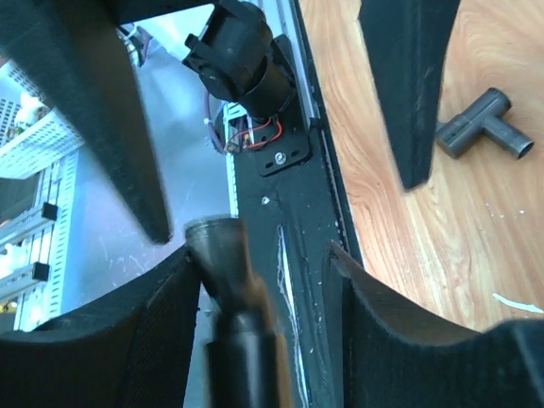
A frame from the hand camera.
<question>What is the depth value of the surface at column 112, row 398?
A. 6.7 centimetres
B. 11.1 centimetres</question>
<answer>A</answer>
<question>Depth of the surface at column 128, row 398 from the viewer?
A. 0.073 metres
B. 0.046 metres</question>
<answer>A</answer>
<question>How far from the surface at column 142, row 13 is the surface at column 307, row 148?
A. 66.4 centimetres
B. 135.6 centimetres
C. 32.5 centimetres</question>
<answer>C</answer>
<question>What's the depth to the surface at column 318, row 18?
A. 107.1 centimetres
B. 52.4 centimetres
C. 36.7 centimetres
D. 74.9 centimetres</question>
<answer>B</answer>
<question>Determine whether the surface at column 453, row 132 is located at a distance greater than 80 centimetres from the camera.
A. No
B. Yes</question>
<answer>A</answer>
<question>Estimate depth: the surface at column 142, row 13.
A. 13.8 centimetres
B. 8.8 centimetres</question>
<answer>A</answer>
